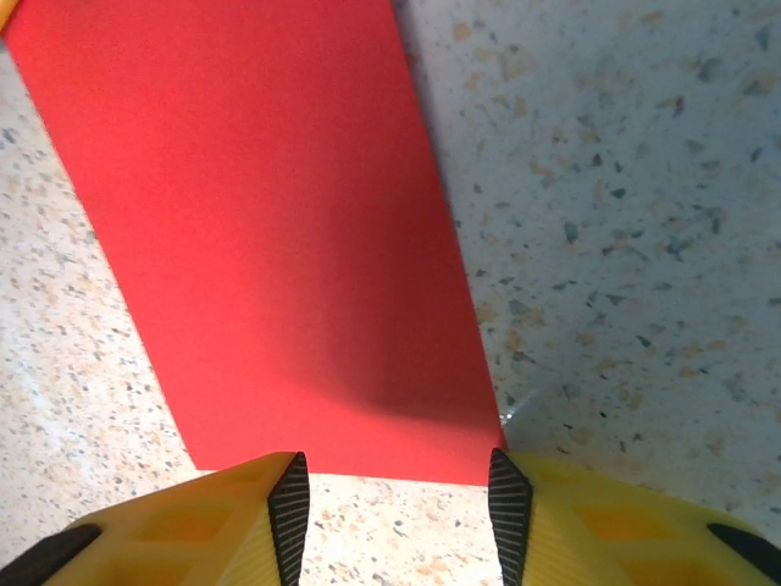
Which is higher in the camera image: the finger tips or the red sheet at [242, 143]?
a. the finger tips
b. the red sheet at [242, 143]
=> b. the red sheet at [242, 143]
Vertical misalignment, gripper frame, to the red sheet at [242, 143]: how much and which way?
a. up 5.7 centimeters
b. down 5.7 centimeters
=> a. up 5.7 centimeters
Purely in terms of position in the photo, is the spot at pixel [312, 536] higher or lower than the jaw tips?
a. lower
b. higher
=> a. lower
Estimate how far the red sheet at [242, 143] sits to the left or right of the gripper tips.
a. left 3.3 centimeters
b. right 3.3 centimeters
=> a. left 3.3 centimeters
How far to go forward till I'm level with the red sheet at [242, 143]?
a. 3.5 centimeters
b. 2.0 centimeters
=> a. 3.5 centimeters
